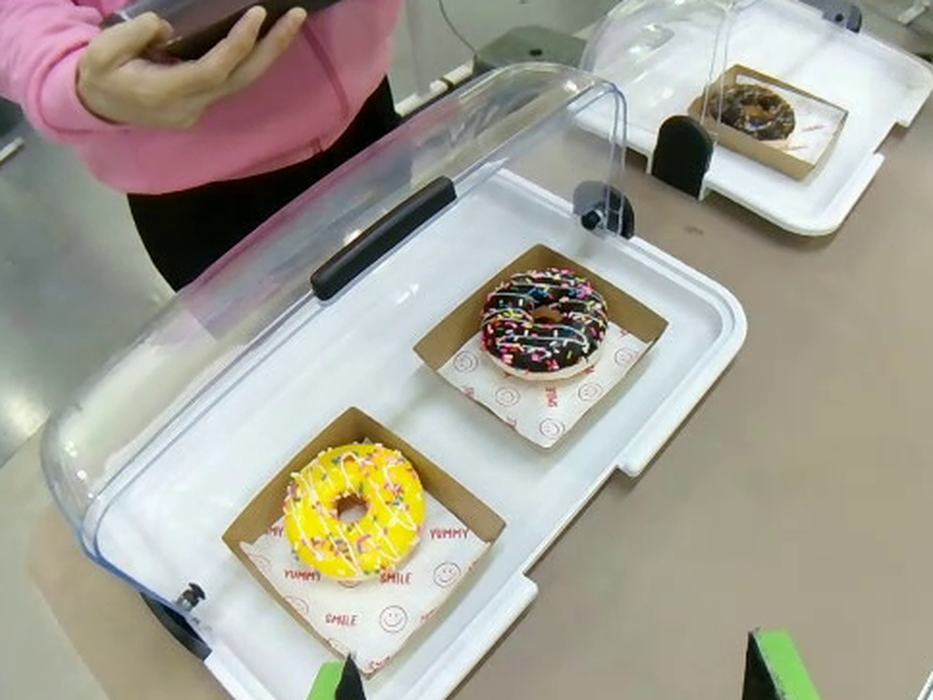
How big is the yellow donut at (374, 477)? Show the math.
Real size ~ 9.2 cm
Edge pixels: (284, 511), (423, 511)
Size in the image = 423 - 284 = 139 px
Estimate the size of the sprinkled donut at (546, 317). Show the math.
Real size ~ 9.0 cm
Edge pixels: (482, 323), (606, 323)
Size in the image = 606 - 482 = 124 px
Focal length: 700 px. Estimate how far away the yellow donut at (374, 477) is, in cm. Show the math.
Distance from the camera = focal length * real size / size in the image = 700 * 9.2 / 139 = 46.3 cm
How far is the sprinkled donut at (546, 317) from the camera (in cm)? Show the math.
Distance from the camera = focal length * real size / size in the image = 700 * 9.0 / 124 = 50.8 cm
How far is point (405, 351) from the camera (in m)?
0.530
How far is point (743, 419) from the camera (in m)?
0.506
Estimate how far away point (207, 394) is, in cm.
30.4
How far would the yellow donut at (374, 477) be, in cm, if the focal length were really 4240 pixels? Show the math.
Distance from the camera = focal length * real size / size in the image = 4240 * 9.2 / 139 = 280.6 cm
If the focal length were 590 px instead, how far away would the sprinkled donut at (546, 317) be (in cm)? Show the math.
Distance from the camera = focal length * real size / size in the image = 590 * 9.0 / 124 = 42.8 cm
